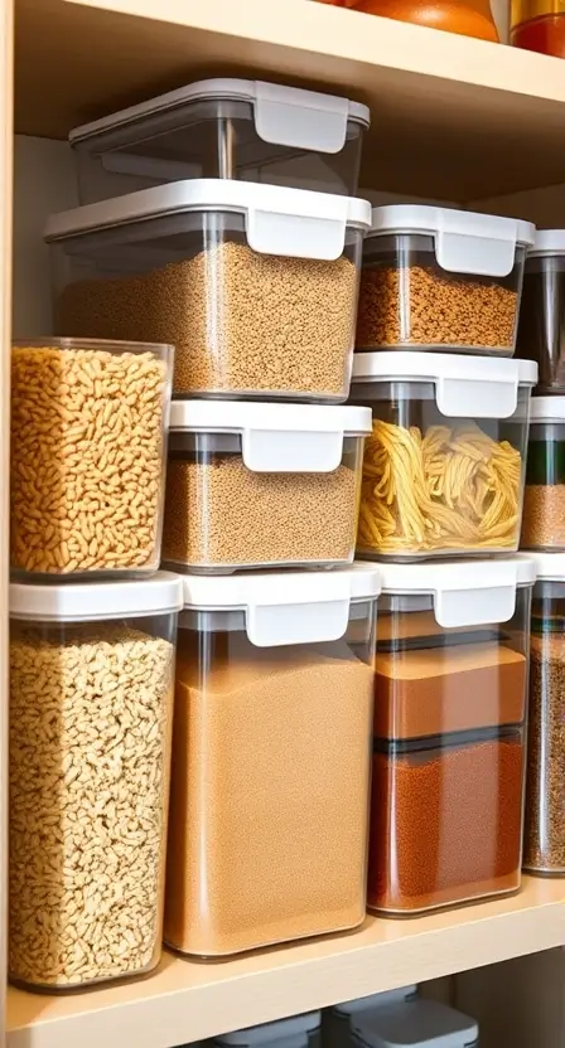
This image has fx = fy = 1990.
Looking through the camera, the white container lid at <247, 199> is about 120.6cm away.
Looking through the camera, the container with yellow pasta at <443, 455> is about 132.9cm away.
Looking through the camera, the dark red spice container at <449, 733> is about 132.3cm away.
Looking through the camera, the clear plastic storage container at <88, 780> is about 115.6cm away.
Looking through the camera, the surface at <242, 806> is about 122.2cm away.
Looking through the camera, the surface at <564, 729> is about 141.2cm away.
